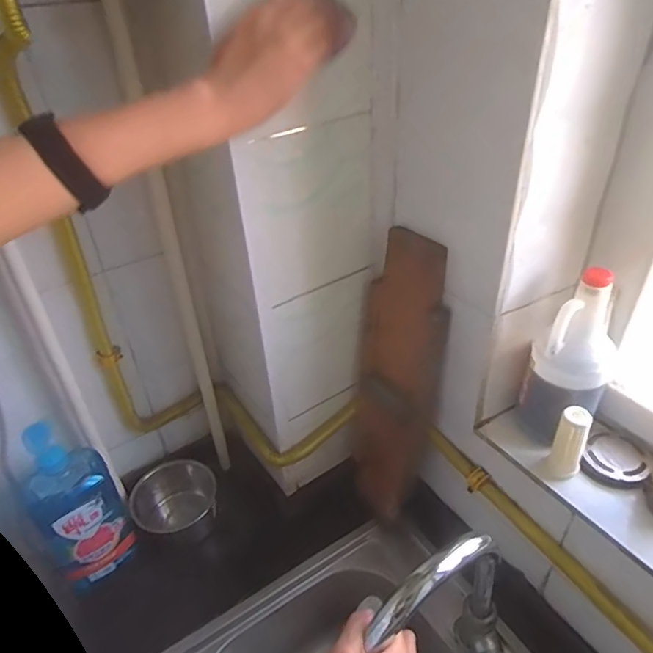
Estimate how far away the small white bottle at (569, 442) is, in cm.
57.6
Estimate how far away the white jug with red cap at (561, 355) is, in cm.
58.9
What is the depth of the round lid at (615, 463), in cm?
60.7
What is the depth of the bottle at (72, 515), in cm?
71.5
